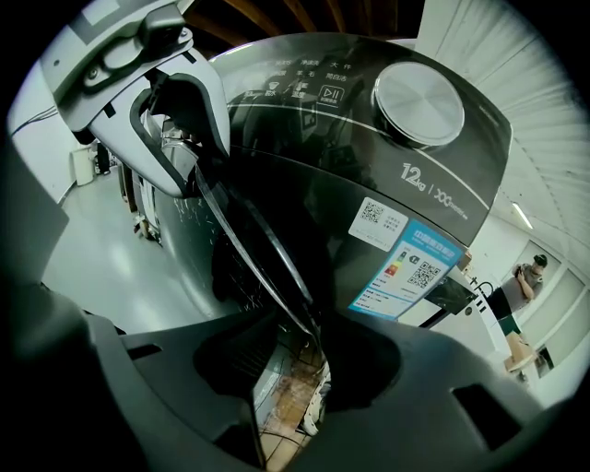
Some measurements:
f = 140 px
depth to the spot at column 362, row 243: 0.12 meters
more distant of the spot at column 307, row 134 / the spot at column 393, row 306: The spot at column 393, row 306
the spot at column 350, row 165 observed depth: 0.10 meters
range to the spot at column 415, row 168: 0.08 meters
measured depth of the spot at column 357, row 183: 0.10 meters
